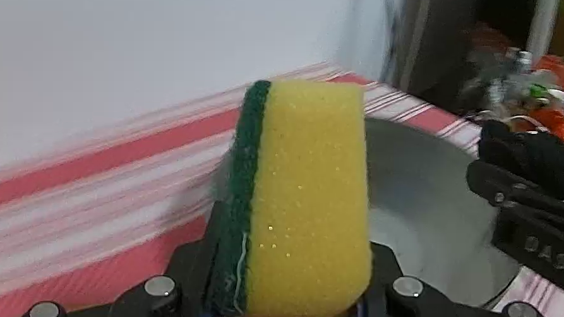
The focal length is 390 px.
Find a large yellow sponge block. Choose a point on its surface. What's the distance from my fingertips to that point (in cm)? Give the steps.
Where the fingertips would meet: pixel (278, 210), depth: about 13.1 cm
Large yellow sponge block: pixel (308, 263), depth: about 7.9 cm
Forward = object depth - fingertip depth = 7.9 - 13.1 = -5.2 cm
Right of the fingertips: about 0.7 cm
Down from the fingertips: about -0.2 cm
Straight-line distance = sqrt(forward^2 + right^2 + down^2) = sqrt((-5.2)^2 + 0.7^2 + (-0.2)^2) = 5.3 cm
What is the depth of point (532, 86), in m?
1.164
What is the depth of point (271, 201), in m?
0.086
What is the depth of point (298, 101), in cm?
9.9
